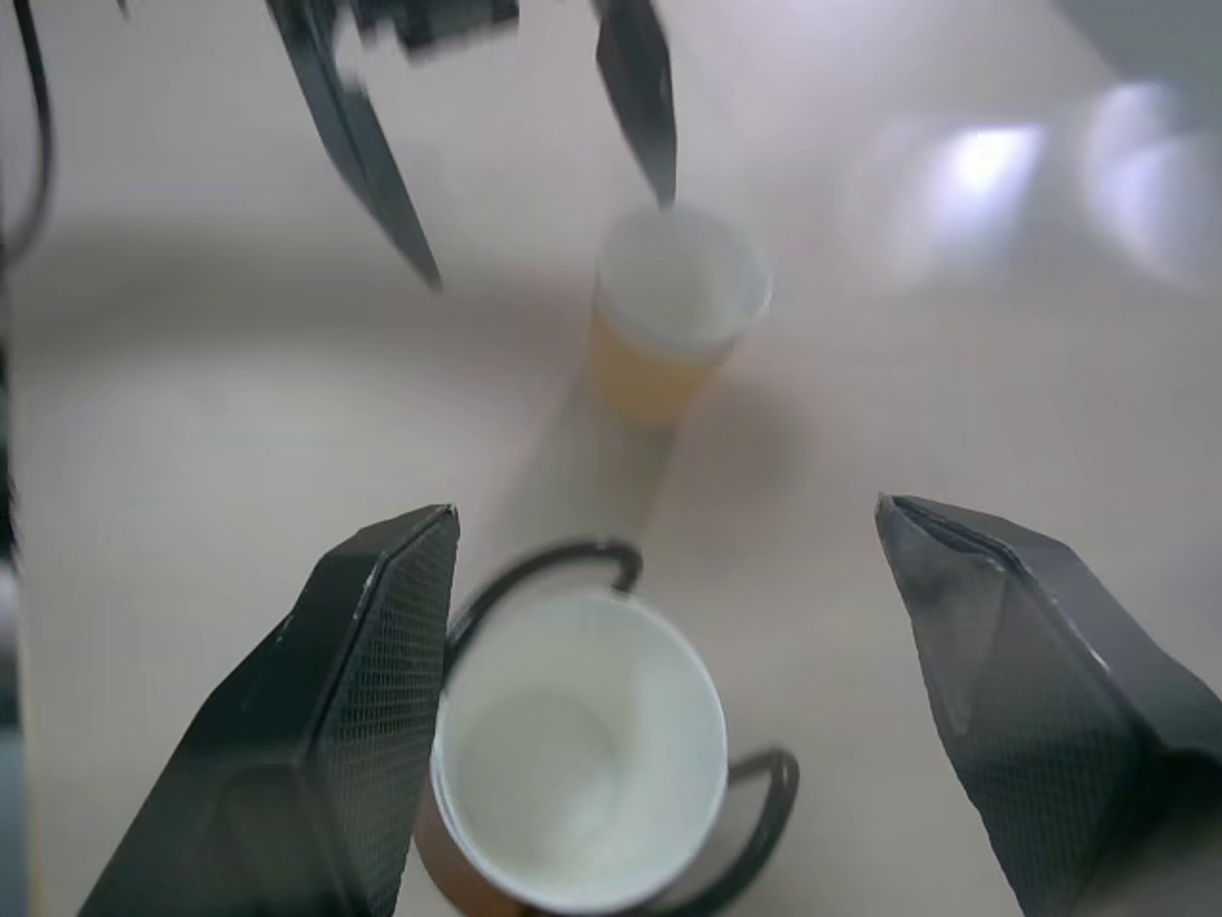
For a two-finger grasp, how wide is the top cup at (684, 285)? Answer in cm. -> 6.5
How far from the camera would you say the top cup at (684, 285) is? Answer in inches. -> 12.5
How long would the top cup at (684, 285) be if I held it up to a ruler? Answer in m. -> 0.099
